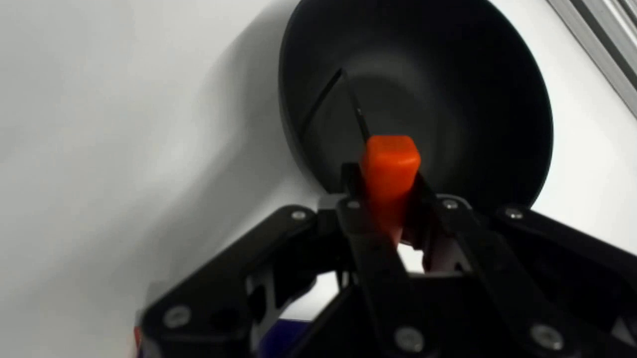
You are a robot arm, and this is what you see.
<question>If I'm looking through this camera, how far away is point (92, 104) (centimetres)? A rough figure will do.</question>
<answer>23</answer>
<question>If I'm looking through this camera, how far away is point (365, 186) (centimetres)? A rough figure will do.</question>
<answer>15</answer>
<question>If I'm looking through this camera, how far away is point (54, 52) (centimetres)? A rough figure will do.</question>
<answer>22</answer>
